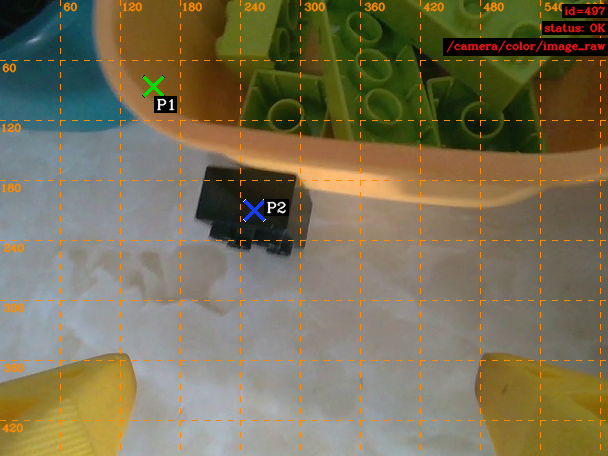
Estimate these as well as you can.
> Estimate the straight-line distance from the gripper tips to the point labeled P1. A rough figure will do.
approximately 9 cm
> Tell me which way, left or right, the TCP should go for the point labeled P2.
left
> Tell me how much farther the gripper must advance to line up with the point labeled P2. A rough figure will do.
approximately 4 cm
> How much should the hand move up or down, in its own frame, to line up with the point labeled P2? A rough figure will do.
3 cm up
